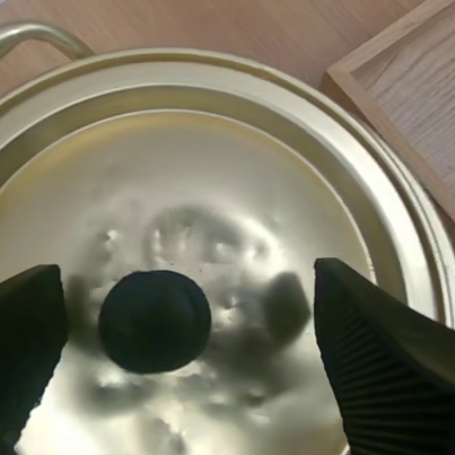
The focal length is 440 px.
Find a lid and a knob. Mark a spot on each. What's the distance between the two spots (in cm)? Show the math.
Lid: at (210, 165), depth ≈ 14.4 cm
Knob: at (154, 322), depth ≈ 11.2 cm
Offset in the image plane ≈ 4.3 cm
Depth offset = 14.4 - 11.2 = 3.2 cm
Distance = sqrt(offset in the image plane^2 + depth offset^2) = sqrt(4.3^2 + 3.2^2) = 5.4 cm
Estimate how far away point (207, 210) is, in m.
0.137
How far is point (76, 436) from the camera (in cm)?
11.8
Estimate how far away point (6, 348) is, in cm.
9.1
